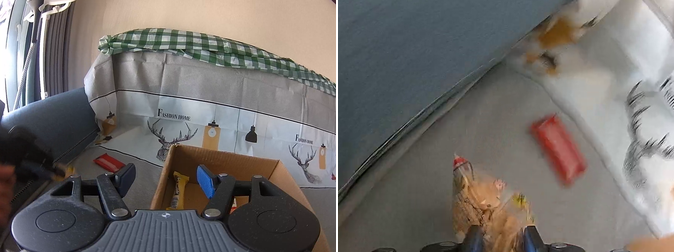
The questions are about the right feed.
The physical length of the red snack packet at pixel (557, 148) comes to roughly 8.2 cm.
